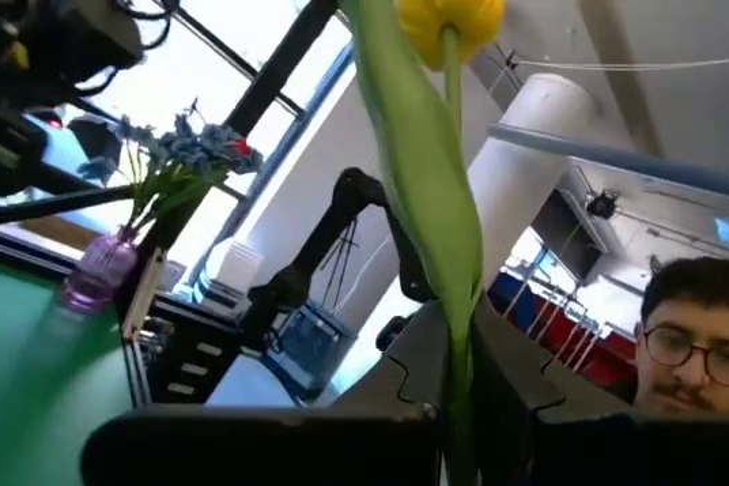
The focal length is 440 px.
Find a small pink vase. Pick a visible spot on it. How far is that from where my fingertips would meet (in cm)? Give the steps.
Where the fingertips would meet: at (454, 326), depth ≈ 11.0 cm
Small pink vase: at (105, 264), depth ≈ 63.9 cm
Ahead = object depth - fingertip depth = 63.9 - 11.0 = 52.9 cm
Right of the fingertips ≈ -46.1 cm
Down from the fingertips ≈ 0.4 cm
Straight-line distance = √(ahead² + right² + down²) = √(52.9² + (-46.1)² + 0.4²) = 70.2 cm
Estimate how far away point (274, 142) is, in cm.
334.9
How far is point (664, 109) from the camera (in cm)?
271.9
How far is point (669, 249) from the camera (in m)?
4.097
